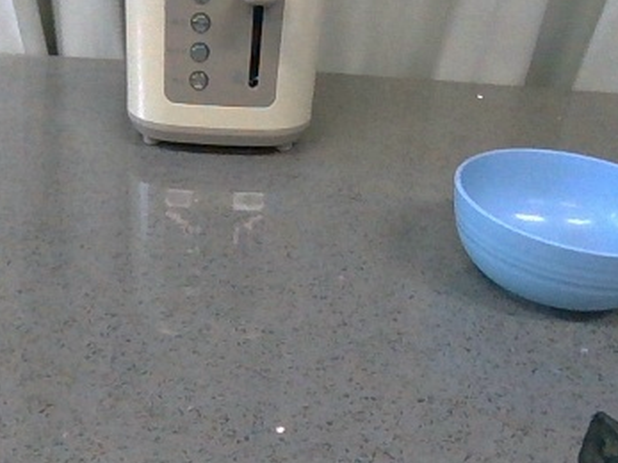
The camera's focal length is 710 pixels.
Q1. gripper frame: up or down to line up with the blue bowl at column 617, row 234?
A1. Down

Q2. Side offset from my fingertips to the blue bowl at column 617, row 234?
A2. 24.4 centimetres to the right

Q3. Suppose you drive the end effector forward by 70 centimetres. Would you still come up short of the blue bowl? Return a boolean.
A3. False

